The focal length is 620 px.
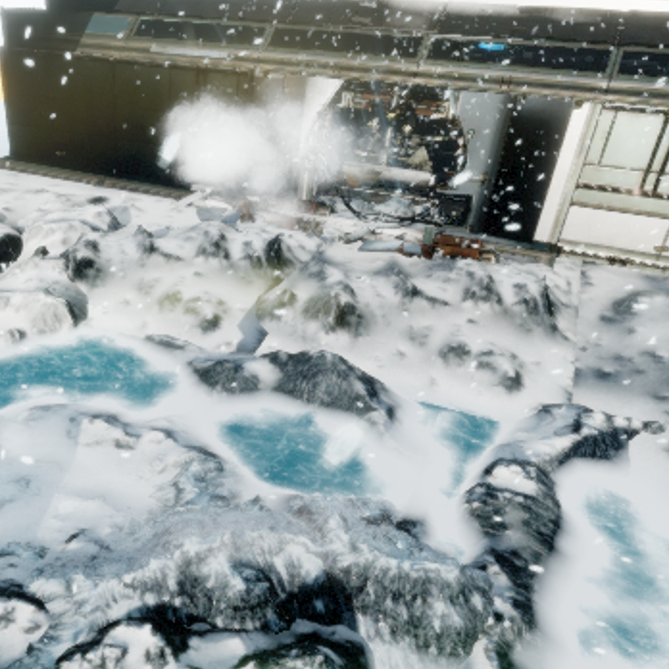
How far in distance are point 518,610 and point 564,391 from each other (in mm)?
4925

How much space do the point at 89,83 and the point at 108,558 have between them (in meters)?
13.7

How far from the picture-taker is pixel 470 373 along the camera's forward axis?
10034mm

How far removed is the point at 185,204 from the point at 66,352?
5846mm

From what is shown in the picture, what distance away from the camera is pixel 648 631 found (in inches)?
253

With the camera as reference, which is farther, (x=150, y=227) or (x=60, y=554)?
(x=150, y=227)

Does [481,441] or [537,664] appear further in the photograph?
[481,441]

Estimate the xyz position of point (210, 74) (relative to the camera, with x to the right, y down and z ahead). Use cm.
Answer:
(-295, -594, 1455)

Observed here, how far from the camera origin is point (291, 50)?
14584 millimetres

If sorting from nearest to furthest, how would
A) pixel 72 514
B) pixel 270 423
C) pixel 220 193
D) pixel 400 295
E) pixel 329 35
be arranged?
pixel 72 514 → pixel 270 423 → pixel 400 295 → pixel 220 193 → pixel 329 35

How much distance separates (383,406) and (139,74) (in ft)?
35.9

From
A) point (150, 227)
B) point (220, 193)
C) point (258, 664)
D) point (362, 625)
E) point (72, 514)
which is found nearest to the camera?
point (258, 664)

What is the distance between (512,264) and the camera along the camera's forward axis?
12.9 meters

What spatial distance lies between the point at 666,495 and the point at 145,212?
11355 millimetres

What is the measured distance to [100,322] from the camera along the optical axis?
10.4 m

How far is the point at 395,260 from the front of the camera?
13022 millimetres

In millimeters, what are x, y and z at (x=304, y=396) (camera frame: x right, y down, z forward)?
(-469, 927, 8916)

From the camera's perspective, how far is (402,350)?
1032 centimetres

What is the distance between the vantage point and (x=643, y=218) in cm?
1334

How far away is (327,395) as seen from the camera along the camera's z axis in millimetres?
8895

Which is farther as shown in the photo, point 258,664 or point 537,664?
point 537,664

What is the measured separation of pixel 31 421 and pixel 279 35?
1686 centimetres

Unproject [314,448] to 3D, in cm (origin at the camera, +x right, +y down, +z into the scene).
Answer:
(-31, 159, 842)
